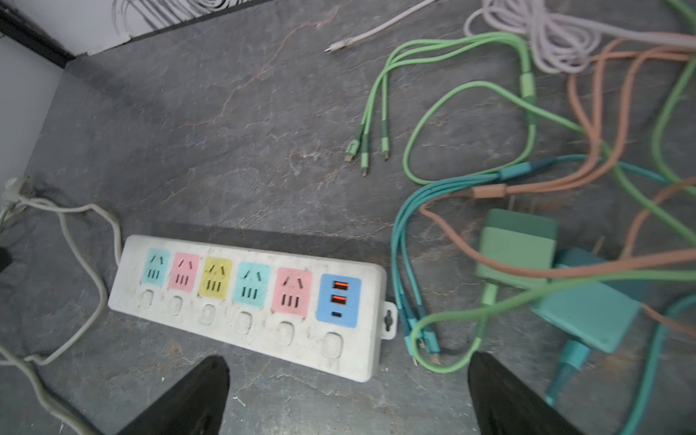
Which one is deeper in the image, the spot at (487,234) or the spot at (145,388)? Format: JSON
Answer:
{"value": "spot at (145,388)"}
Is the spot at (440,14) nearer than 20 centimetres to the camera or not? Format: JSON
Answer:
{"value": false}
depth of the spot at (612,291)
Use centimeters. A rough figure will do. Format: JSON
Answer:
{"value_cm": 15}
Range to the spot at (383,374)? Use centimeters. A rough figure will do. Format: JSON
Answer:
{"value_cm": 20}
